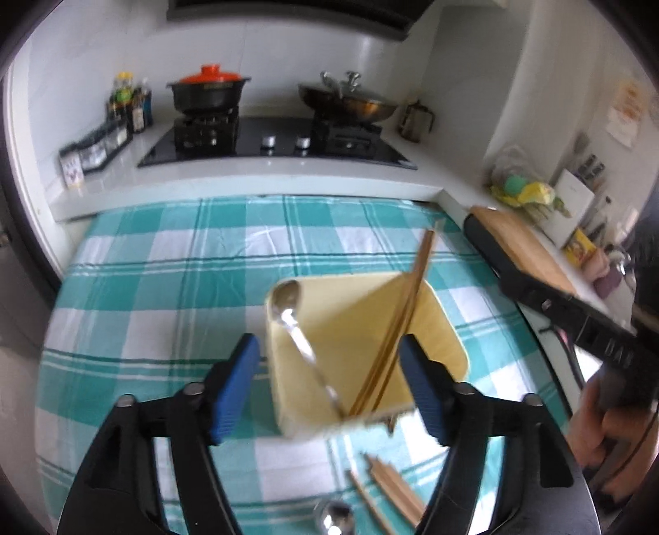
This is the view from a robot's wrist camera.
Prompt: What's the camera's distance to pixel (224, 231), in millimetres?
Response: 423 millimetres.

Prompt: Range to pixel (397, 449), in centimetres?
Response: 23.4 centimetres.

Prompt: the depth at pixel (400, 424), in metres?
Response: 0.257 metres.

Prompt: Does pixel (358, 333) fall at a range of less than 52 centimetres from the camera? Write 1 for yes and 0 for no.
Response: 1

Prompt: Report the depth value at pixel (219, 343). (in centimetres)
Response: 28.7 centimetres.

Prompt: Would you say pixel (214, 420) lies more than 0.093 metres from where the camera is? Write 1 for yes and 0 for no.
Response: 0

